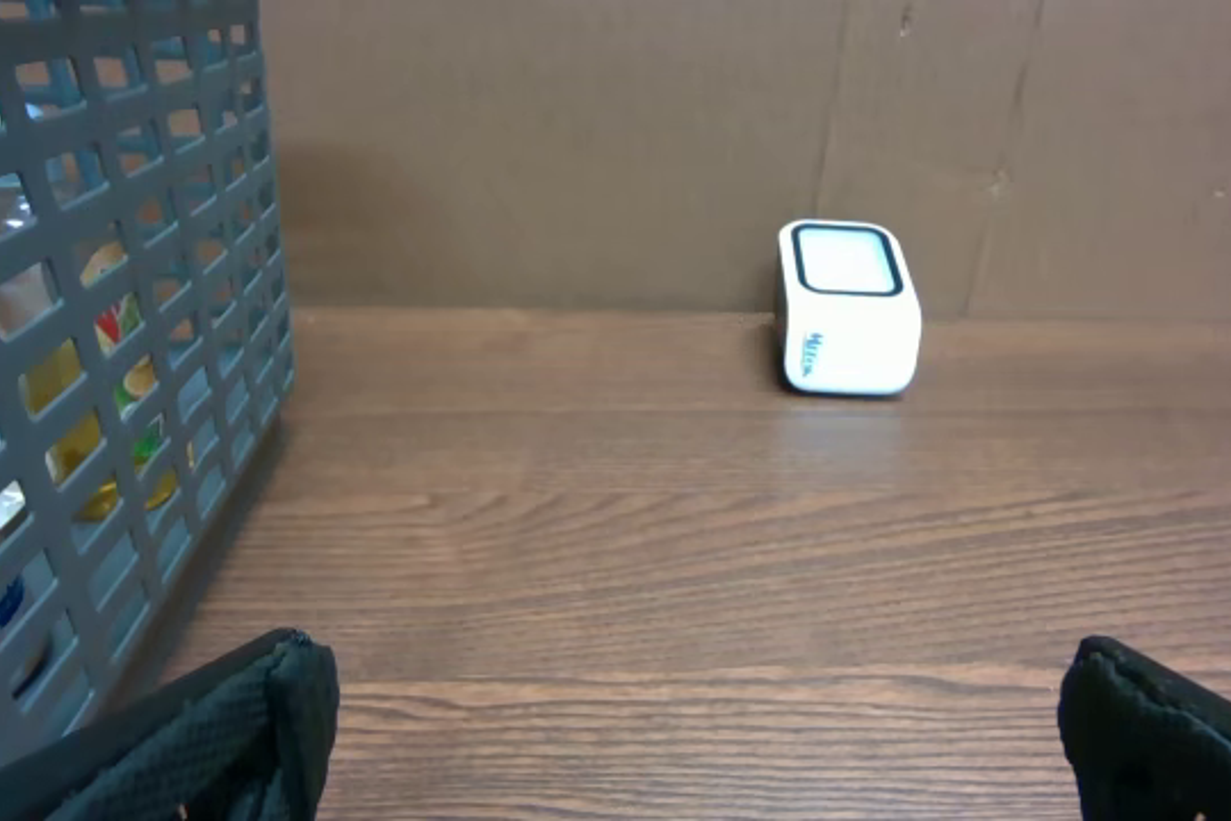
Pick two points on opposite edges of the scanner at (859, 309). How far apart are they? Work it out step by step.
Physical size ~ 9.4 cm
Edges: (778, 309), (919, 309)
Size in pixels = 919 - 778 = 141 px
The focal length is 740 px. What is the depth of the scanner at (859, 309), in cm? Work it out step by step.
Distance from the camera = focal length * physical size / size in pixels = 740 * 9.4 / 141 = 49.3 cm
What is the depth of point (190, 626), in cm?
30.9
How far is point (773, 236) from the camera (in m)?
0.61
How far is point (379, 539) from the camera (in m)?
0.36
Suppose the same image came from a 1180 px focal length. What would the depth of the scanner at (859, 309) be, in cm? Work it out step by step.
Distance from the camera = focal length * physical size / size in pixels = 1180 * 9.4 / 141 = 78.7 cm
